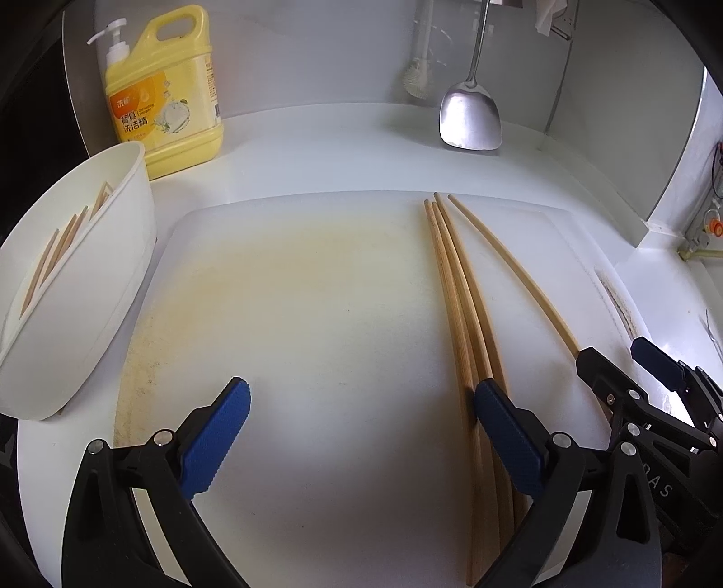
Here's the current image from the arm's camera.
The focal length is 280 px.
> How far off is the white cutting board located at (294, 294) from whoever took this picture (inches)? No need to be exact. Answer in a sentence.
That's 6 inches.
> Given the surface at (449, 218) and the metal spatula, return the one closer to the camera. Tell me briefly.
The surface at (449, 218), I think.
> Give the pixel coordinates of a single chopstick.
(518, 269)
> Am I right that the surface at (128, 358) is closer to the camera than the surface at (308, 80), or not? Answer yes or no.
yes
